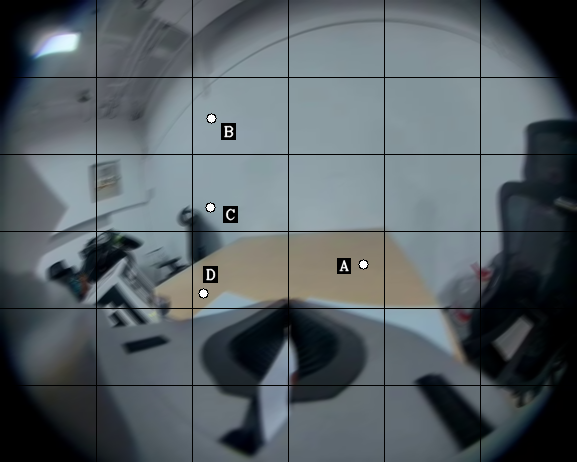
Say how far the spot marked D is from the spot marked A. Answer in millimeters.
580 millimetres.

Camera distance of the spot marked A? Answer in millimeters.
433 millimetres.

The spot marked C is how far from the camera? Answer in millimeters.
1118 millimetres.

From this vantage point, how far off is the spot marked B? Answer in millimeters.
823 millimetres.

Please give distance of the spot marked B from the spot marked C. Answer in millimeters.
765 millimetres.

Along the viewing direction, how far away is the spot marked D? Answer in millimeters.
418 millimetres.

